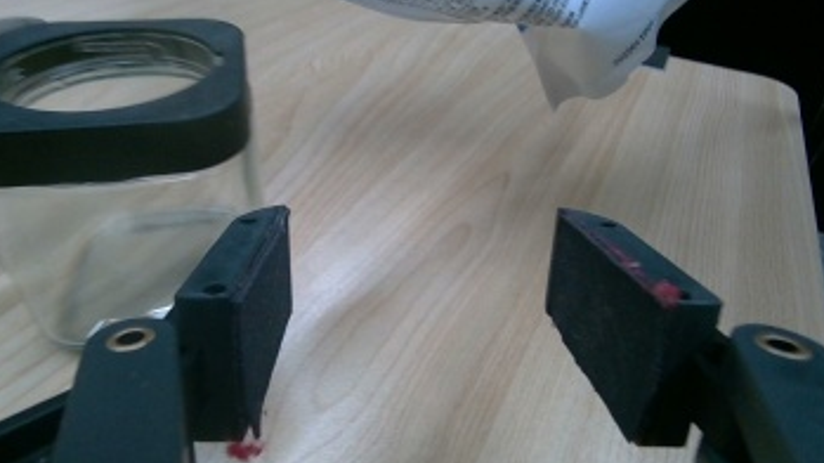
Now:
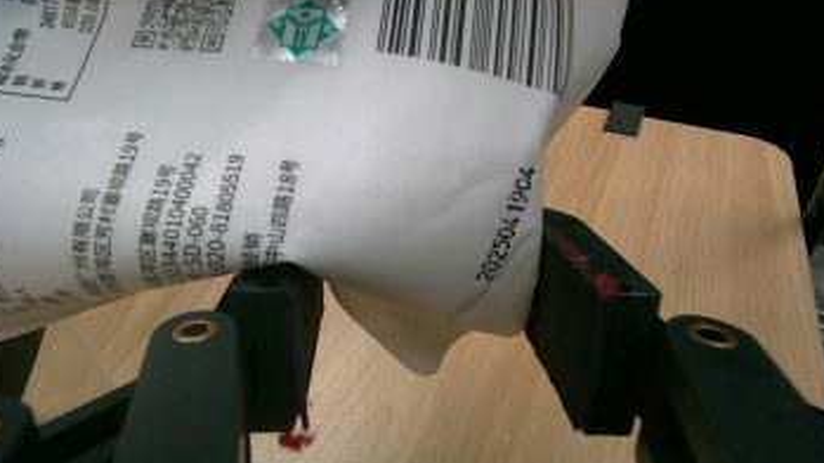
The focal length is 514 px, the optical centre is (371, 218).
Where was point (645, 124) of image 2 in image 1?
[671, 61]
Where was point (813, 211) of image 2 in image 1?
[814, 125]
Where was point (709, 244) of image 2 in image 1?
[724, 147]
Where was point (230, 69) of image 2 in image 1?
out of view
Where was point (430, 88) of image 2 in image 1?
out of view
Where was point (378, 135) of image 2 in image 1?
out of view
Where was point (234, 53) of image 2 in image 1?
out of view
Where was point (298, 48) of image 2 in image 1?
out of view
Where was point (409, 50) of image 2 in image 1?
out of view
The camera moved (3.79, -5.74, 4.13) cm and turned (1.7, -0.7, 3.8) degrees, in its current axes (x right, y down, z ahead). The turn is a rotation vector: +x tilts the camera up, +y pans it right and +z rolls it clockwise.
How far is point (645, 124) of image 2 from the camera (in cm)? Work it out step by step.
Match in image 1: (671, 61)
Lens distortion: small
Without the rotation = (671, 61) rotated by (-1.7, 0.7, -3.8) degrees = (666, 57)
Parallax in y = 57 − 124 = -67 px
Pixels from centre = 57 − 218 = -161 px
Depth = (focal length × move down − pixels from centre × move ahead) ÷ parallax = (514 × (-5.74) − (-161) × 4.13) ÷ (-67) = (-2950.36 − (-664.93)) ÷ (-67) = -2285.43 ÷ (-67) = 34.1 cm
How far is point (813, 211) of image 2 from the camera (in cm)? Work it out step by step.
Match in image 1: (814, 125)
Lens distortion: small
Without the rotation = (814, 125) rotated by (-1.7, 0.7, -3.8) degrees = (816, 110)
Parallax in y = 110 − 211 = -101 px
Pixels from centre = 110 − 218 = -108 px
Depth = (focal length × move down − pixels from centre × move ahead) ÷ parallax = (514 × (-5.74) − (-108) × 4.13) ÷ (-101) = (-2950.36 − (-446.04)) ÷ (-101) = -2504.32 ÷ (-101) = 24.8 cm
